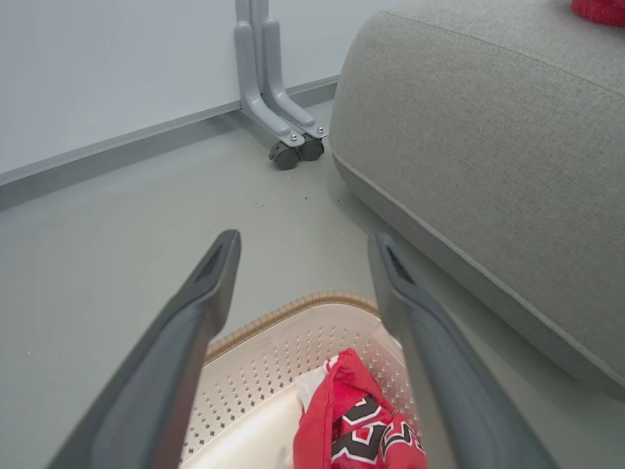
Say the depth of point (418,329). Tell me briefly. -> 3.0 in from the camera.
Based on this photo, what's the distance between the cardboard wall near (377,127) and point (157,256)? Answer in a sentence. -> I can't spot any cardboard wall.
Point (532,92) — depth? Tell me briefly. -> Around 11.3 in.
